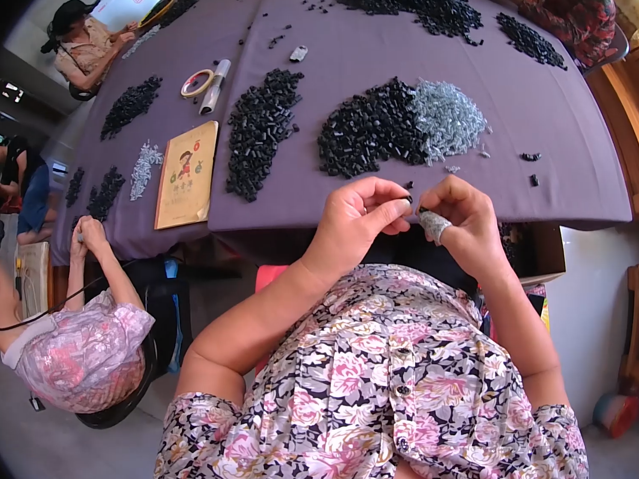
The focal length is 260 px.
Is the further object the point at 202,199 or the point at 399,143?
the point at 202,199

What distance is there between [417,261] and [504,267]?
27.0cm

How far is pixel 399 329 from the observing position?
0.248 meters

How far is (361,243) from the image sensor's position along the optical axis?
25.5 centimetres

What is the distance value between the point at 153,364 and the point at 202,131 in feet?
1.753

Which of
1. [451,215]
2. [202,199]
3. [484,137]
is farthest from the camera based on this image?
[202,199]

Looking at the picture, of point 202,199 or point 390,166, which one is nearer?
point 390,166

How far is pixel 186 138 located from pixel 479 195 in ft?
1.817

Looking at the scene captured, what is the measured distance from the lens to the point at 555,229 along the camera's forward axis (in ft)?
2.079

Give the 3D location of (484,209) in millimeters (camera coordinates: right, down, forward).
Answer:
(164, -32, 224)

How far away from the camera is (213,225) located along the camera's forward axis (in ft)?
1.387

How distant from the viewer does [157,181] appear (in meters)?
0.499

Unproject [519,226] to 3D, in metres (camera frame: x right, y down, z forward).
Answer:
(0.768, -0.061, 0.799)

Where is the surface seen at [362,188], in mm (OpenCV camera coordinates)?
(44, -53, 267)

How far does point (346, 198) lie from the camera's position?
0.261 m

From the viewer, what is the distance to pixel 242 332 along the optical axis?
280 mm

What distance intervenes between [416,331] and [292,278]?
13.9 cm

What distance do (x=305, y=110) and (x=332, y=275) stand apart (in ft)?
1.037

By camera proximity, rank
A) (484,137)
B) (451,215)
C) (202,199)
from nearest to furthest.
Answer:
1. (451,215)
2. (484,137)
3. (202,199)

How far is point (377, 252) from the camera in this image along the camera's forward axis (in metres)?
0.522

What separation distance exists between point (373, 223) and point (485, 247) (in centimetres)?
11.8

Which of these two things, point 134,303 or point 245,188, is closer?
point 245,188

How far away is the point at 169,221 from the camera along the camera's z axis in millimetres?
463
